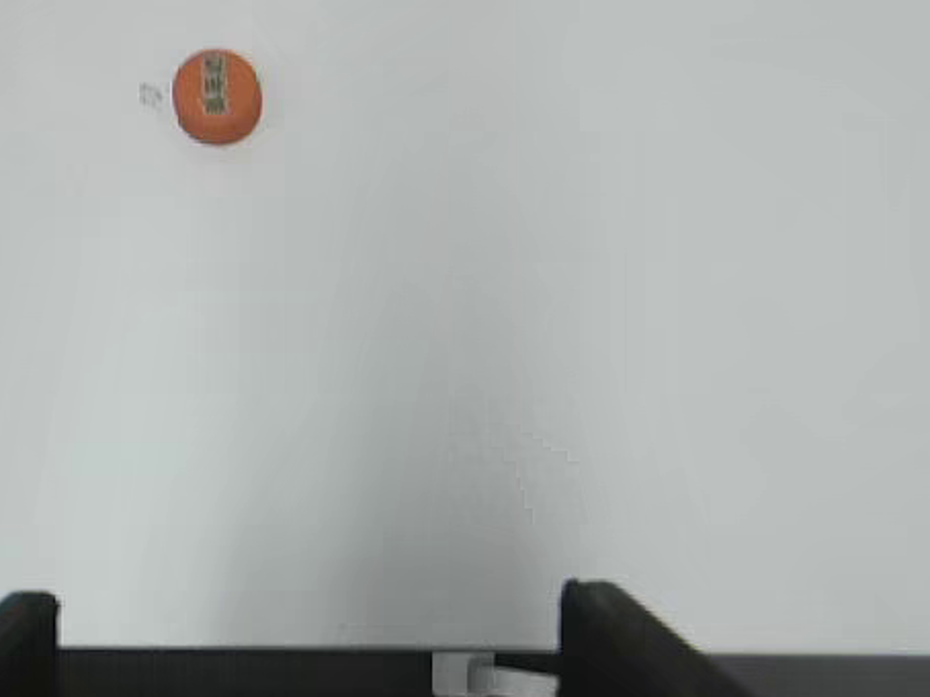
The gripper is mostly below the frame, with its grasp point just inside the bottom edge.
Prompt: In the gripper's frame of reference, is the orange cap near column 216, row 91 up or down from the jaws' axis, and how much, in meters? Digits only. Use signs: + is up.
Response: 0.045

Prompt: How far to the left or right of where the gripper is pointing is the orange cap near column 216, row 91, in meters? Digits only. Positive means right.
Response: -0.027

